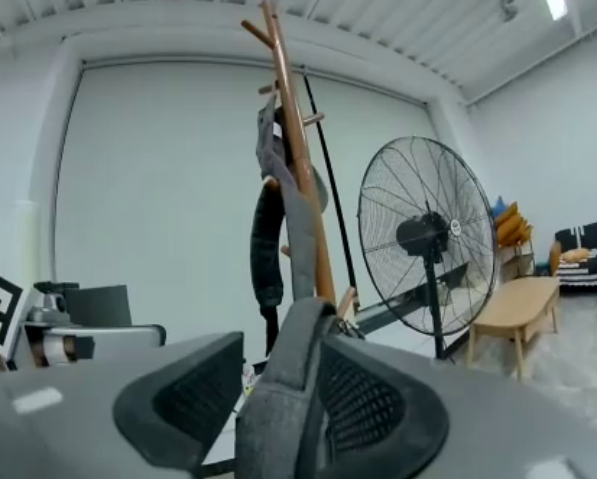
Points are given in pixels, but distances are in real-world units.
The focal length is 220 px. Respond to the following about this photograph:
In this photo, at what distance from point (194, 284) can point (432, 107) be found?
317.8 cm

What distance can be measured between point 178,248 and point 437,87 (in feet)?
10.769

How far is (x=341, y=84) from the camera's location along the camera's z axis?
5.797ft

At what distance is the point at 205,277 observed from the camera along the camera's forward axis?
3.624ft

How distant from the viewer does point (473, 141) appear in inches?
92.50

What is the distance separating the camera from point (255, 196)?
1.277 meters

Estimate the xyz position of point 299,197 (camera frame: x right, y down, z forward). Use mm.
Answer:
(3, -67, 342)

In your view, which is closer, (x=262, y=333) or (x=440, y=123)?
(x=262, y=333)

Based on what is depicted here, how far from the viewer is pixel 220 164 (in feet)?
3.997

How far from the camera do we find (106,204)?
3.047 ft

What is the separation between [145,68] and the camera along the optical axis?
3.538ft

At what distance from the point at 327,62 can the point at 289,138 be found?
1847 mm

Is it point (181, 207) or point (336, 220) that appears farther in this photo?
point (336, 220)

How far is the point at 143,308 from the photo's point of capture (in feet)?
3.129

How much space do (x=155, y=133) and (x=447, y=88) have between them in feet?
11.199

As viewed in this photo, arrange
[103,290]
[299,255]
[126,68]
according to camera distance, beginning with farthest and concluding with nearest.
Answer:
[126,68] > [103,290] > [299,255]

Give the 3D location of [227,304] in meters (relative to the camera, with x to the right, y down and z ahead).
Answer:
(-0.382, 0.358, 1.129)

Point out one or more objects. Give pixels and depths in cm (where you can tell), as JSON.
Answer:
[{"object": "standing fan", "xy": [431, 235]}, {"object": "rack", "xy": [298, 152], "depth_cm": 38.1}, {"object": "thick grey padded strap", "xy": [284, 442]}]
